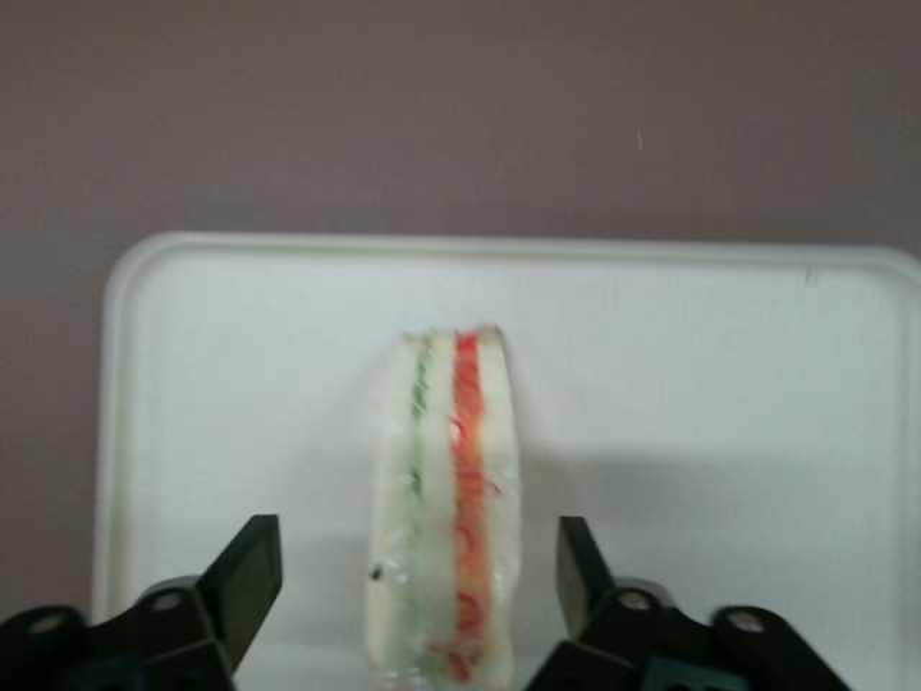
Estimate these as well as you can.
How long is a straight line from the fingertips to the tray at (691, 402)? 15.3 centimeters
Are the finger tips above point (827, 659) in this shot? Yes
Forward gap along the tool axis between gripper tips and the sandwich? 4.3 centimeters
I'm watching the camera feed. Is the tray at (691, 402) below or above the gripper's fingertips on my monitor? Above
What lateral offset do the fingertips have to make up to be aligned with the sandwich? Right: 0.6 centimeters
